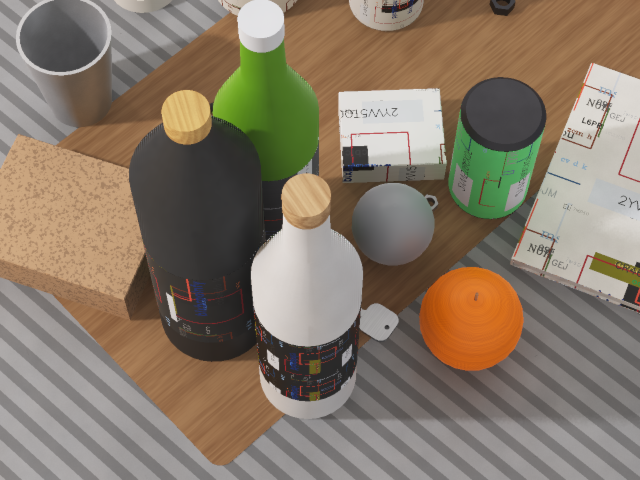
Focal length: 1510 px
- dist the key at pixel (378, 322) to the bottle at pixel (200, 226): 26.5 centimetres
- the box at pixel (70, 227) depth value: 119.6 centimetres
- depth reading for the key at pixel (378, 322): 120.3 centimetres
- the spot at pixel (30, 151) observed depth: 122.7 centimetres
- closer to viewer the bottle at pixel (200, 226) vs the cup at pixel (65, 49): the bottle
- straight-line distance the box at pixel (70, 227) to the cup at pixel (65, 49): 17.0 centimetres
